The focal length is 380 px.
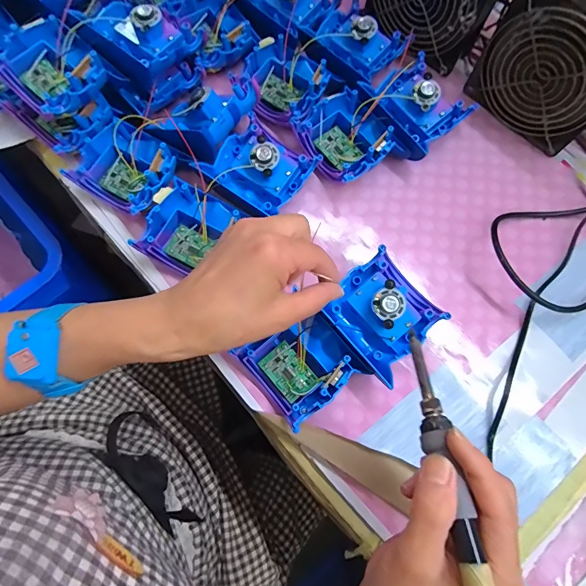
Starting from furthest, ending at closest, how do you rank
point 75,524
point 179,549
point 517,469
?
point 179,549, point 517,469, point 75,524

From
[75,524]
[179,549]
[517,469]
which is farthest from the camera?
[179,549]

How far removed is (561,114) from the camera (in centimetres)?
35.4

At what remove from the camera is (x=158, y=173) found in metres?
0.339

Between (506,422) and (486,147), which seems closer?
(506,422)

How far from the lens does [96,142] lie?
13.80 inches

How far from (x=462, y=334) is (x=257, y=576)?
353mm

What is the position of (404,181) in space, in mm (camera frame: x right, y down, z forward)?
(111, -111, 381)

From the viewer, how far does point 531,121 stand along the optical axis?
37.7cm

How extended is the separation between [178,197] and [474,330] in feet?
0.954

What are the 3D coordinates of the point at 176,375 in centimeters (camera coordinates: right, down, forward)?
(-15.4, 10.9, 50.8)

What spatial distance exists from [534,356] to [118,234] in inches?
15.58

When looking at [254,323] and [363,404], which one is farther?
[363,404]

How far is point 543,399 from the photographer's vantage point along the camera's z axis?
0.324 metres

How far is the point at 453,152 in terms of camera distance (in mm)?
388

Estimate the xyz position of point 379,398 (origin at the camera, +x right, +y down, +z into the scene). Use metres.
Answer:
(0.074, 0.090, 0.326)

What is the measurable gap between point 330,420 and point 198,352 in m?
0.141

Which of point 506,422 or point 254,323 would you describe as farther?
point 506,422

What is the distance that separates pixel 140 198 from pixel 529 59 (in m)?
0.369

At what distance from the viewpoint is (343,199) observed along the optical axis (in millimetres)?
377

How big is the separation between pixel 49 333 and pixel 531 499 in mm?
377

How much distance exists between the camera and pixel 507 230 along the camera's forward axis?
14.50 inches

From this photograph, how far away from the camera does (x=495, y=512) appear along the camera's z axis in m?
0.197
